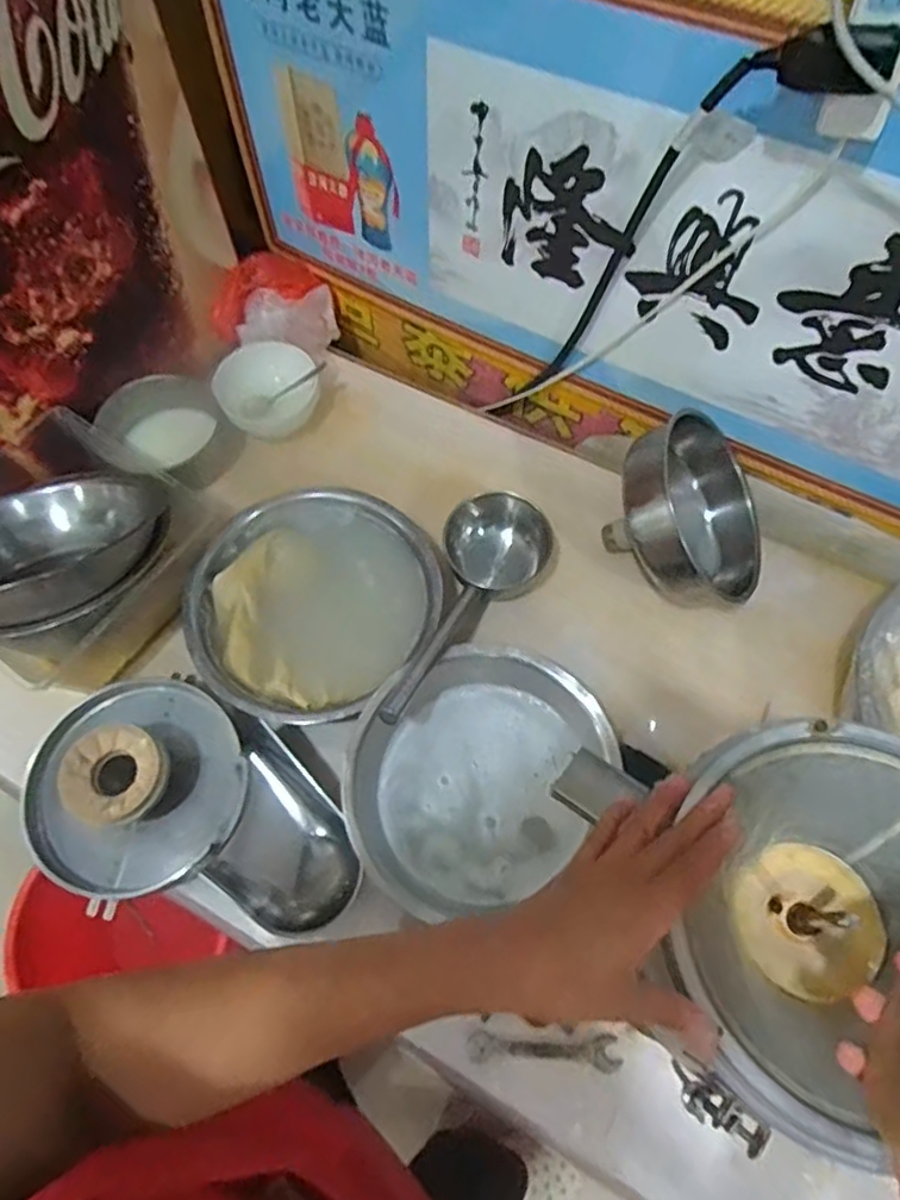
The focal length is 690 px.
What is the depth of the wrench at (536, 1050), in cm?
73.2
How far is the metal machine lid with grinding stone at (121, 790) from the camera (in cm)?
77.1
